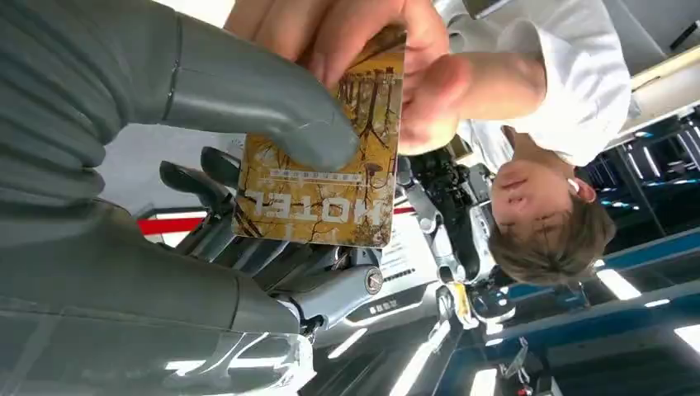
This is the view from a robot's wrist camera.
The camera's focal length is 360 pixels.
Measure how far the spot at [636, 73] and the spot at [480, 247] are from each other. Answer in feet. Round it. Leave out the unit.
4
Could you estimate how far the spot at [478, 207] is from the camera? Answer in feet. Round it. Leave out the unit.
6
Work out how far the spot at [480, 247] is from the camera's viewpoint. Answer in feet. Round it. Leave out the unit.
6
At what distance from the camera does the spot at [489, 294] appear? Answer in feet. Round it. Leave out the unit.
6
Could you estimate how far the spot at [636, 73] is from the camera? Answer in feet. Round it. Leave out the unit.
6
